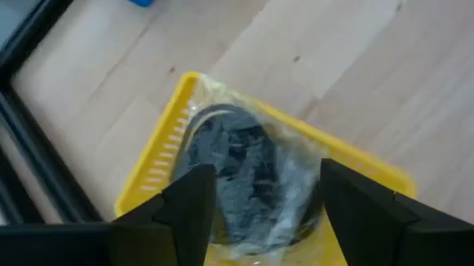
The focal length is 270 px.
Q1. Horizontal and vertical move so the jaws point at the yellow bin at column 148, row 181?
A: right: 3.1 in, up: 2.0 in B: left: 3.1 in, up: 2.0 in C: left: 3.1 in, down: 2.0 in D: right: 3.1 in, down: 2.0 in
A1. C: left: 3.1 in, down: 2.0 in

Q2. How far past the fingertips, in the pointing direction, is the yellow bin?
A: 0.7 in B: 2.7 in C: 5.2 in D: 1.4 in
A2. B: 2.7 in

